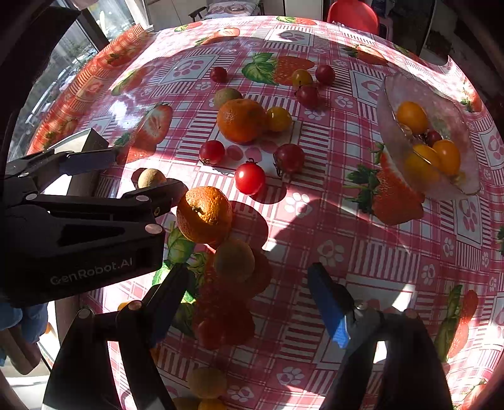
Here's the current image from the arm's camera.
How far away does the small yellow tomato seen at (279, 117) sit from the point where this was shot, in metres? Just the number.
0.138
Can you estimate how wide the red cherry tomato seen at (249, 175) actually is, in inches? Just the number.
0.8
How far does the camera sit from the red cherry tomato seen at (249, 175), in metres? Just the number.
0.126
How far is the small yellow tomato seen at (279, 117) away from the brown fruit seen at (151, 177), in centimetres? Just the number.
11.0
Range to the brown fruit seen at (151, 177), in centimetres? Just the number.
13.5
